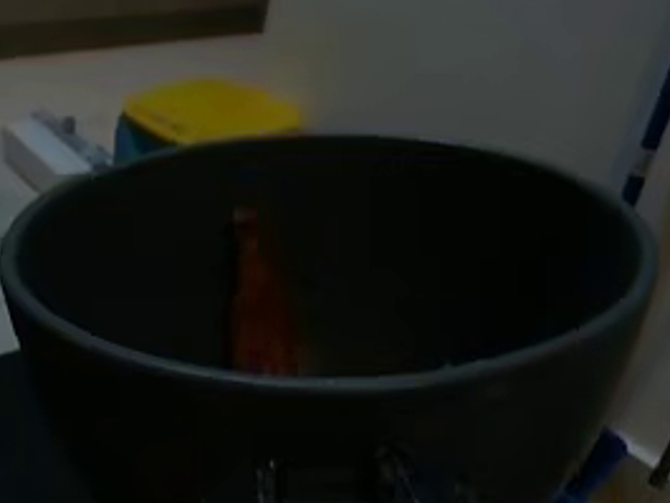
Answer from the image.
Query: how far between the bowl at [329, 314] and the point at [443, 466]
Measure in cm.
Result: 8.3 centimetres
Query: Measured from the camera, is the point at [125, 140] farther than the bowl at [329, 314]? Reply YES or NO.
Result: YES
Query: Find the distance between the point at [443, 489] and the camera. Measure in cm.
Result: 9.4 centimetres
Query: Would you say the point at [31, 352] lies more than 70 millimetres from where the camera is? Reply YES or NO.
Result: YES
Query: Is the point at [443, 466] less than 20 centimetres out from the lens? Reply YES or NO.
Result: YES
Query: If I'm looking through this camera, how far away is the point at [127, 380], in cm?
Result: 11.9 centimetres
